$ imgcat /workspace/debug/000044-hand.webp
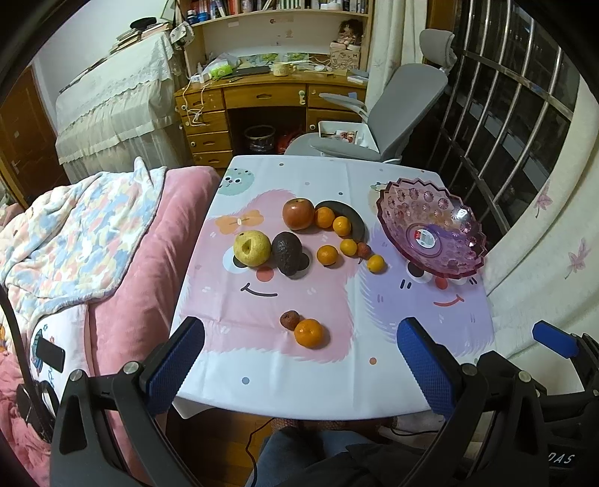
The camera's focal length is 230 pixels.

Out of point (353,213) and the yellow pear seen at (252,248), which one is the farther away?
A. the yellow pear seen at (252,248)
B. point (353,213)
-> B. point (353,213)
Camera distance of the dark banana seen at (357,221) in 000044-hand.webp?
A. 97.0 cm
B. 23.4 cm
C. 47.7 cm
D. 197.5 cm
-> C. 47.7 cm
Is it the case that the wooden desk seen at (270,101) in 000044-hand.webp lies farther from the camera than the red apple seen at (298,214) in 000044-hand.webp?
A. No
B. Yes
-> B. Yes
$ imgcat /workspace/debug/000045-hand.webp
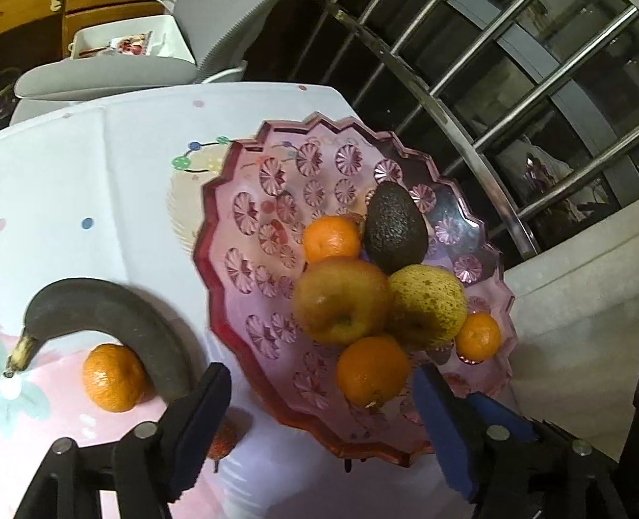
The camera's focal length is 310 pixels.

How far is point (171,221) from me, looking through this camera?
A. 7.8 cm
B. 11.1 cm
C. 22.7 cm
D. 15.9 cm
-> C. 22.7 cm
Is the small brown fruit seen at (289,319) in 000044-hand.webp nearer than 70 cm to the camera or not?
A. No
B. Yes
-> B. Yes
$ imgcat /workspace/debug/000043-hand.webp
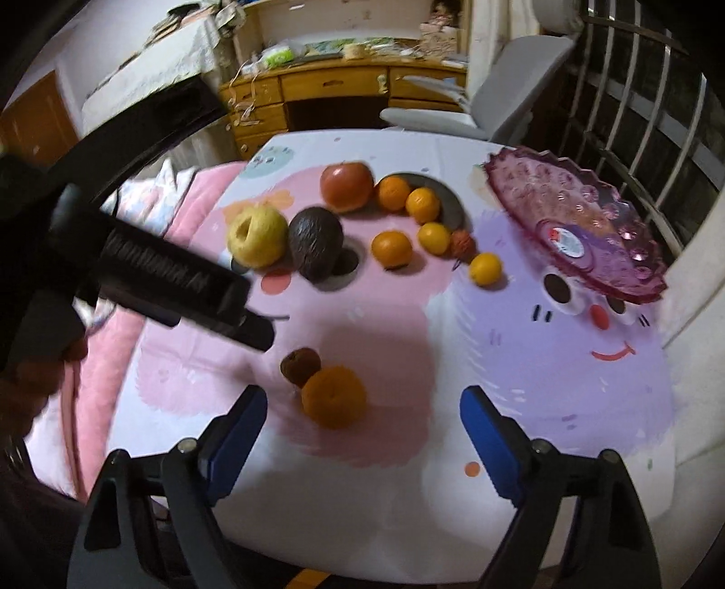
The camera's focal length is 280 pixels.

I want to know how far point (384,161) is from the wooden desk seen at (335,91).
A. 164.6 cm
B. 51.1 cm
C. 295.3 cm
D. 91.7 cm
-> D. 91.7 cm
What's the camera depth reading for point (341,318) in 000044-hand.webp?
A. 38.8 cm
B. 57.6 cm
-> A. 38.8 cm
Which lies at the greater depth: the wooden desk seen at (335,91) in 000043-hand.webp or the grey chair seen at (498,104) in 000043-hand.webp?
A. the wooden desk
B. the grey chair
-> A. the wooden desk
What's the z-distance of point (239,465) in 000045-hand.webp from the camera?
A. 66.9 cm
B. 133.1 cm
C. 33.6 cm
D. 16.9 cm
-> D. 16.9 cm
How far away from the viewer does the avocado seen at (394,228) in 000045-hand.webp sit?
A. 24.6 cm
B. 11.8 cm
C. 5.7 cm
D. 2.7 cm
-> A. 24.6 cm
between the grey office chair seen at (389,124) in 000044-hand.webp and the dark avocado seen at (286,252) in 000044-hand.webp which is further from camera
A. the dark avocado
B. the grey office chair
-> B. the grey office chair
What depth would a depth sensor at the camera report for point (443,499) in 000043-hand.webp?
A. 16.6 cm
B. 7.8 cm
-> A. 16.6 cm
